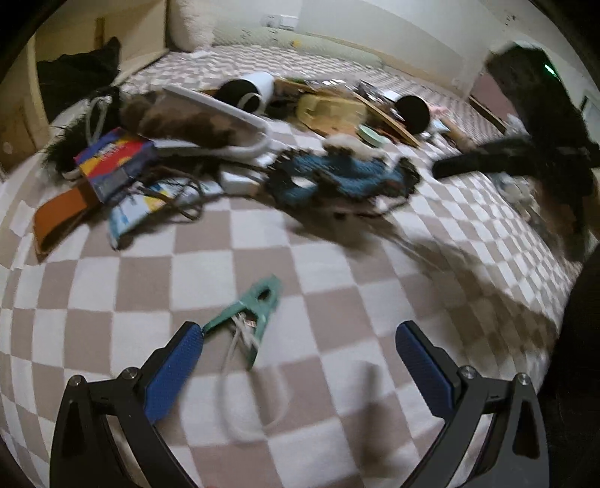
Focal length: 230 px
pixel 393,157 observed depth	32.4cm
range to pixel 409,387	11.7cm
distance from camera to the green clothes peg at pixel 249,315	12.3cm
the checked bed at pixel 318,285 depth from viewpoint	14.8cm
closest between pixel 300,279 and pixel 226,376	Pixel 226,376
